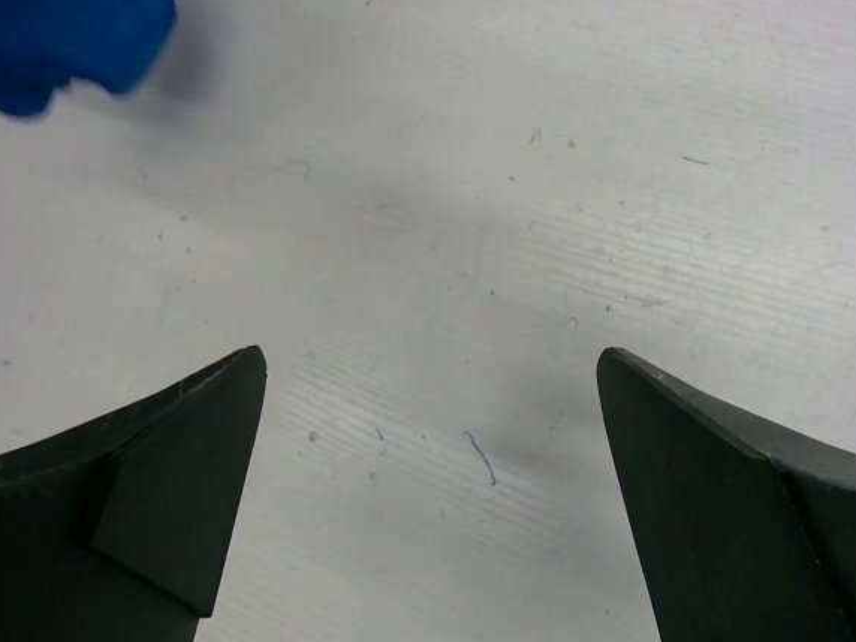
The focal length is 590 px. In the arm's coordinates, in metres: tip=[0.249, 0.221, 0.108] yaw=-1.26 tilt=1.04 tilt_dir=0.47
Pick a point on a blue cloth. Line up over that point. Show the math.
Blue cloth: at (66, 9)
Spot straight below the gripper: (495, 367)
Error right in the image ~ -0.136 m
Error up in the image ~ 0.126 m
Image right, in the arm's axes = (cos(yaw), sin(yaw)) = (cos(-1.26), sin(-1.26)) = (0.306, -0.952)
Image up, in the arm's axes = (-sin(yaw), cos(yaw)) = (0.952, 0.306)
Move = error right * image right + error up * image up = -0.136 * (0.306, -0.952) + 0.126 * (0.952, 0.306) = (0.078, 0.168) m
New position = tip + move = (0.249, 0.221) + (0.078, 0.168) = (0.327, 0.389) m
Length of the move = sqrt(0.078**2 + 0.168**2) = 0.185 m
Lined up to begin with (within 0.02 m)? 0.185 >= 0.02, so no
